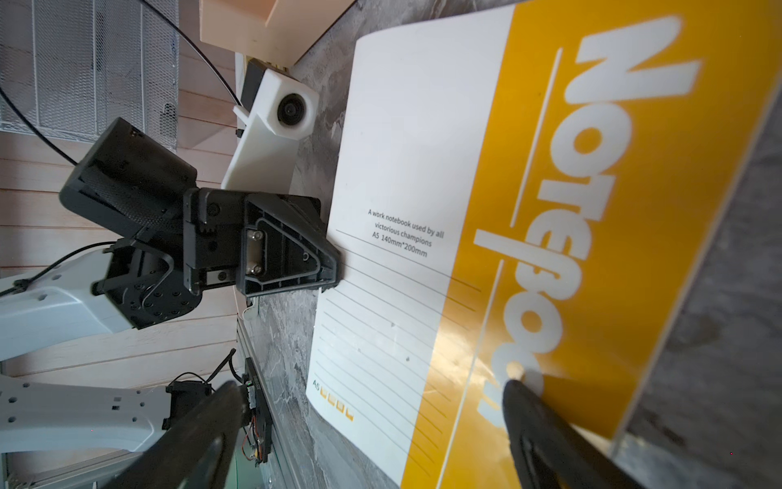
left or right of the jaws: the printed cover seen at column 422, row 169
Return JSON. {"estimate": "right"}
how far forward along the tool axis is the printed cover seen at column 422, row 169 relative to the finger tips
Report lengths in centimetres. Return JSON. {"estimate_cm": 6.7}
